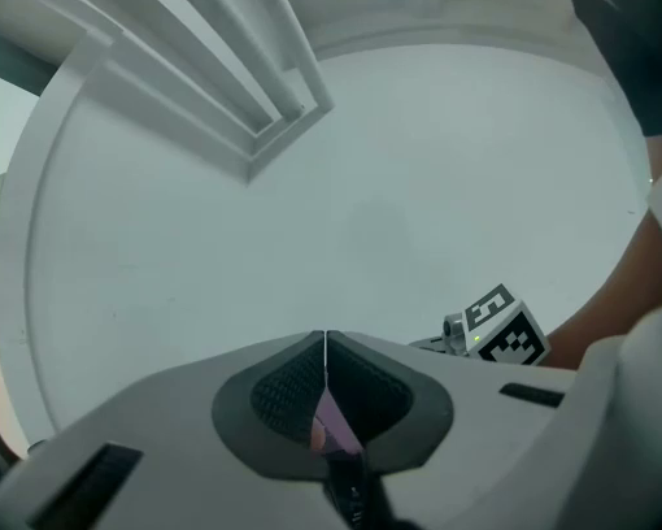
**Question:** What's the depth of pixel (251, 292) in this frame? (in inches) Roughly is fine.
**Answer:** ~38 inches.

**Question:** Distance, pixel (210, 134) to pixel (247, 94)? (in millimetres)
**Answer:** ~275 millimetres.

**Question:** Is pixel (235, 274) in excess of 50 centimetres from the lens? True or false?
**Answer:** True.

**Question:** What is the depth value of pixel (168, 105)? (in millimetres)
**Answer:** ~438 millimetres.

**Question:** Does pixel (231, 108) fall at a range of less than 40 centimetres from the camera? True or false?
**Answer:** False.

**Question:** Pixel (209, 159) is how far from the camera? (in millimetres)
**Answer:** ~689 millimetres.

